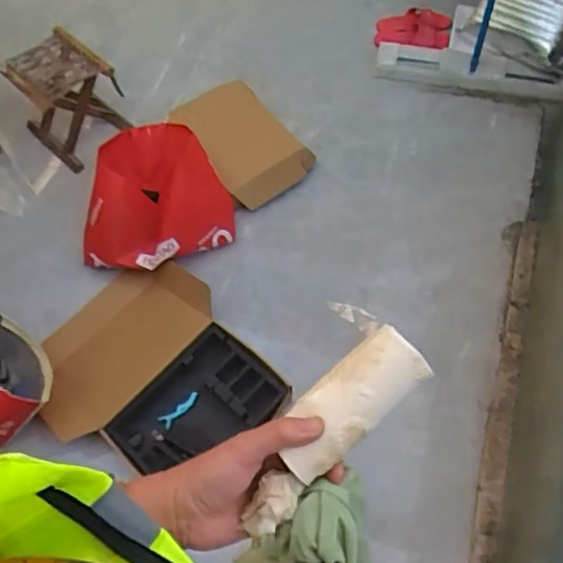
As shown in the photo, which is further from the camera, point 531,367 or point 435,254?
point 435,254

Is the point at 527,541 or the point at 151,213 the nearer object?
the point at 527,541

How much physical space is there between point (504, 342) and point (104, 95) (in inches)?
52.96

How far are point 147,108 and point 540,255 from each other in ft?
3.963

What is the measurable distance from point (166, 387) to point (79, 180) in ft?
2.626

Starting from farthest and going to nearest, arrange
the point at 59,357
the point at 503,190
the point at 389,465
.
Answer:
the point at 503,190 → the point at 59,357 → the point at 389,465

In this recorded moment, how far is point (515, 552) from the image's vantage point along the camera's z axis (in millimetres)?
1308

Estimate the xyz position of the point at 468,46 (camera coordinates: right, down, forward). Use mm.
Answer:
(616, -773, 1978)

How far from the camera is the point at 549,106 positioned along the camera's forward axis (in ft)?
6.042

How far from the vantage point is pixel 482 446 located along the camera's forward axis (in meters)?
1.477

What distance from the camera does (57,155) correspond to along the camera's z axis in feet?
6.227

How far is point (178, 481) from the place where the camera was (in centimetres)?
46.8

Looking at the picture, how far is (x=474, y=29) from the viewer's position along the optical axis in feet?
6.510

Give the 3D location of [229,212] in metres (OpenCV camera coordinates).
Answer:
(-0.141, -0.189, 1.673)

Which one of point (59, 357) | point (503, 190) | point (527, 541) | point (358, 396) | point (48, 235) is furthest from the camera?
point (48, 235)

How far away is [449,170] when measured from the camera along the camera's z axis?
1920 millimetres

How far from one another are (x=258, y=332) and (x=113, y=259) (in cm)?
42.5

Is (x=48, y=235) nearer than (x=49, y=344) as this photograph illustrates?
No

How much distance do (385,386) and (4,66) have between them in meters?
1.562

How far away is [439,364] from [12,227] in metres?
1.363

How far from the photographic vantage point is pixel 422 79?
198.3 cm

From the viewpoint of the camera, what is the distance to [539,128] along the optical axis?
1859 mm

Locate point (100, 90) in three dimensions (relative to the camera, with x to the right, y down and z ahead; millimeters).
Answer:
(-552, -583, 1859)
